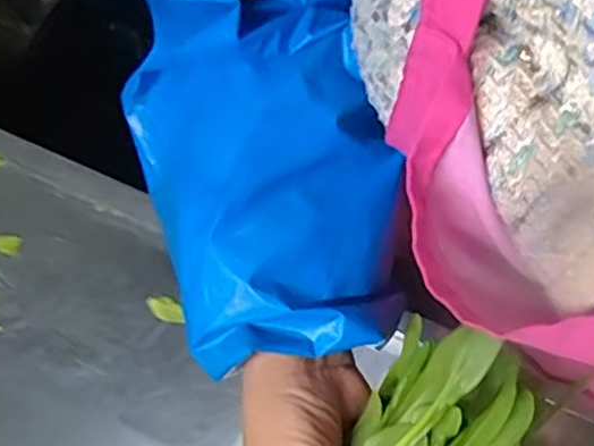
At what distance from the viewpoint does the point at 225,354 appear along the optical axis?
0.330 m

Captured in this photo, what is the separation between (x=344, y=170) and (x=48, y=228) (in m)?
0.338

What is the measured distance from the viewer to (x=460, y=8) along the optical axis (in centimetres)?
21.0

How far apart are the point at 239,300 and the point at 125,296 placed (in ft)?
0.888

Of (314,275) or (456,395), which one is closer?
(456,395)

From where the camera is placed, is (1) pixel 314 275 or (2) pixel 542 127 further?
(1) pixel 314 275

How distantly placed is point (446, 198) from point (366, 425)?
0.125 meters

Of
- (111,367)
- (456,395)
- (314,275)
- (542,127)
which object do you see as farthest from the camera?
(111,367)

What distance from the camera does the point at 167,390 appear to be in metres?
0.552

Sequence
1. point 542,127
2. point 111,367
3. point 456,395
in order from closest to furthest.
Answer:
point 542,127 → point 456,395 → point 111,367

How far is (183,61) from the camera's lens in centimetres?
35.1

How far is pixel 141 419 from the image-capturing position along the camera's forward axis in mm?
549

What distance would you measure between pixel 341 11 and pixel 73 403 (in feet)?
1.185

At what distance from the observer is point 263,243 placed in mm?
328

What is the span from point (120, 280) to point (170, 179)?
8.31 inches

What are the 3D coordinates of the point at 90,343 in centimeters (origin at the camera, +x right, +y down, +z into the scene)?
(-14.7, 9.1, 56.9)

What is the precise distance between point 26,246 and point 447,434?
0.410 m

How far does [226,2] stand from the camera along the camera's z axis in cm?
33.3

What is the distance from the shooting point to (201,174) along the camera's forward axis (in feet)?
1.197

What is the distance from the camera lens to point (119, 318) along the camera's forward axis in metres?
0.571

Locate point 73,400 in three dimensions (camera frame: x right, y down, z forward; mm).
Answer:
(-159, 131, 561)

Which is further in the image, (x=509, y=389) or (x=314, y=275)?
(x=314, y=275)

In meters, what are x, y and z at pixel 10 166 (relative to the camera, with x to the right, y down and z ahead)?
(-0.212, -0.038, 0.632)
